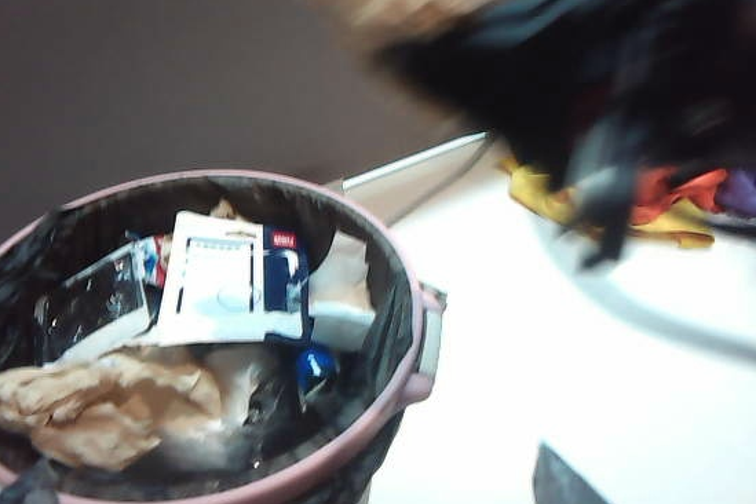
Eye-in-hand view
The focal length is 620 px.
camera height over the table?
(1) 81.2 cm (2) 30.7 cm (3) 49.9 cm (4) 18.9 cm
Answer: 3
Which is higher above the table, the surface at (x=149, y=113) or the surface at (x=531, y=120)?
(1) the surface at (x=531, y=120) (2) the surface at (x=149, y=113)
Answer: 1
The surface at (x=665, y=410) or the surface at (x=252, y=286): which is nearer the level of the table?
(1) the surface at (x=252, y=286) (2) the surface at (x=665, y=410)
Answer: 2
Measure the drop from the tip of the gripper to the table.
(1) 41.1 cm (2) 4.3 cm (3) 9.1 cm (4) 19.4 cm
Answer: 1
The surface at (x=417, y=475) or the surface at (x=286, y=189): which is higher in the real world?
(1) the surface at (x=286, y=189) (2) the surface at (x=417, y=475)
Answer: 1
